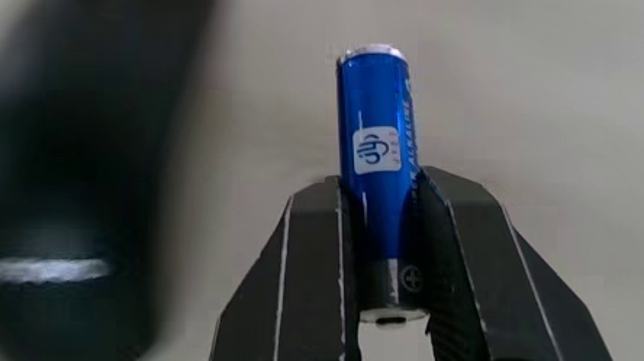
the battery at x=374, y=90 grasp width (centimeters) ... 1.1
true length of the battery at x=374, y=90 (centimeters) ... 4.7
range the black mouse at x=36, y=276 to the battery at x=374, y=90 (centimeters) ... 9.1
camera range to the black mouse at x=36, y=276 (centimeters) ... 12.9
